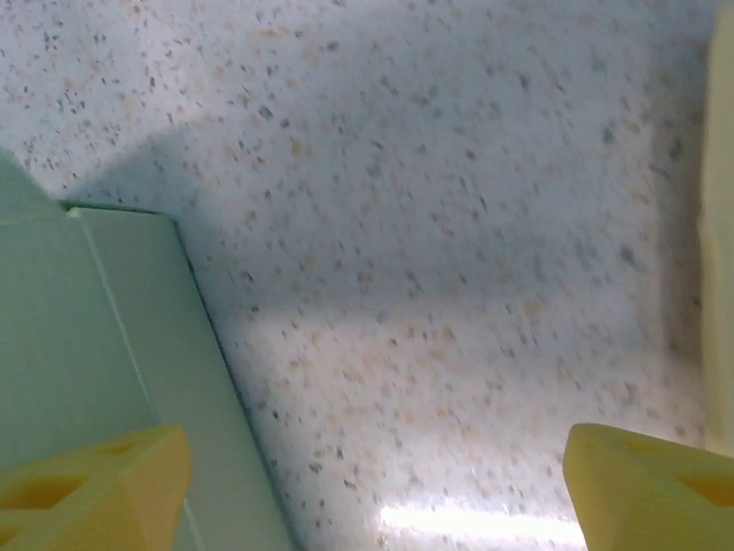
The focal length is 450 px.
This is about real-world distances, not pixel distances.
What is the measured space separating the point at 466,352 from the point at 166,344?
0.273ft

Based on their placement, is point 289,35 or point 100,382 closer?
point 100,382

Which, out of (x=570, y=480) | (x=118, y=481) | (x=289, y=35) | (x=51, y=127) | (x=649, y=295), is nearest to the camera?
(x=118, y=481)

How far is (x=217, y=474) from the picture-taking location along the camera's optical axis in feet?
0.40

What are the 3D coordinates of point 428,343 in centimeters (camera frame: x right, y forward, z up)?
(1.7, 13.1, -1.9)

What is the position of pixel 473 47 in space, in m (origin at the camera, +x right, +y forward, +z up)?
(0.028, 0.122, 0.063)

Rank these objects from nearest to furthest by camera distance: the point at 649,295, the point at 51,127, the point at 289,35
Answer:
the point at 649,295
the point at 289,35
the point at 51,127

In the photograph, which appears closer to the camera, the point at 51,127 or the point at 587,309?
the point at 587,309

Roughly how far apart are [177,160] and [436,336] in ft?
0.34

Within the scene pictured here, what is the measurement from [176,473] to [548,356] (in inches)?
3.75

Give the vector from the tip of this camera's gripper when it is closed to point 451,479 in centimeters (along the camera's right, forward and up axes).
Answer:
(2.3, 3.9, -2.4)

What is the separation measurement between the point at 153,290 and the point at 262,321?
3.4 cm

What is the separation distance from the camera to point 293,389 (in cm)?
14.4

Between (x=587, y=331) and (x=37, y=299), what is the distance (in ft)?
0.43

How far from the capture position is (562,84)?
116mm

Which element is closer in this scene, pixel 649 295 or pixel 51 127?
pixel 649 295

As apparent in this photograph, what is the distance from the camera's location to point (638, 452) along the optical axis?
0.07 meters

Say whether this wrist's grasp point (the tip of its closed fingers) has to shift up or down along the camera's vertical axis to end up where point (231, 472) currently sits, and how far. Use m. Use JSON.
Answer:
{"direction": "down", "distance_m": 0.021}

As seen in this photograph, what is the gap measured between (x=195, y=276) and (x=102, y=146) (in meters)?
0.06

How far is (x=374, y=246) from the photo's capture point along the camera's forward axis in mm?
133

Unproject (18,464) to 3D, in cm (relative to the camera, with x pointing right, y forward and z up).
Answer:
(-6.5, 8.3, -3.4)

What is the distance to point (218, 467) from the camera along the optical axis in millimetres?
125

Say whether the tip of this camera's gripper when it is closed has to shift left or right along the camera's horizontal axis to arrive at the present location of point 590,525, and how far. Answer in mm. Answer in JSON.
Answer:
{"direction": "right", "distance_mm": 40}

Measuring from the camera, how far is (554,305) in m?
0.12

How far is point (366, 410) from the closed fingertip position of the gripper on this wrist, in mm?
45

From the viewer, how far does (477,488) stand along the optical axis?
0.13 meters

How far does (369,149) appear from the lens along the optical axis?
0.13 meters
